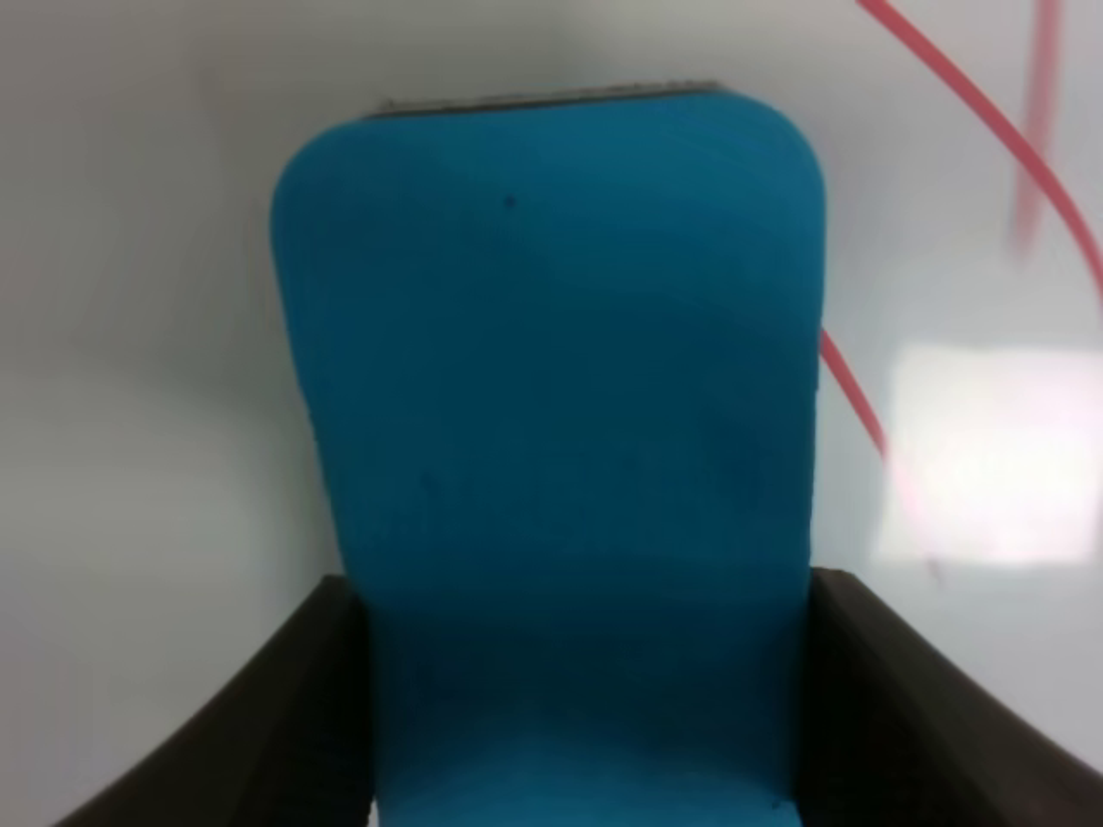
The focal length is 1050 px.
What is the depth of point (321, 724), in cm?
10.6
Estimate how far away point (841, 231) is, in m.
0.162
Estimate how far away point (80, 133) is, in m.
0.161
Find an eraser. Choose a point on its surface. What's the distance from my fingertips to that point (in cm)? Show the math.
Where the fingertips would meet: pixel (576, 676), depth ≈ 12.0 cm
Eraser: pixel (560, 448), depth ≈ 11.1 cm
Ahead = object depth - fingertip depth = 11.1 - 12.0 = -0.9 cm
Right of the fingertips ≈ -0.2 cm
Down from the fingertips ≈ -2.6 cm
Distance = √(ahead² + right² + down²) = √((-0.9)² + (-0.2)² + (-2.6)²) = 2.8 cm
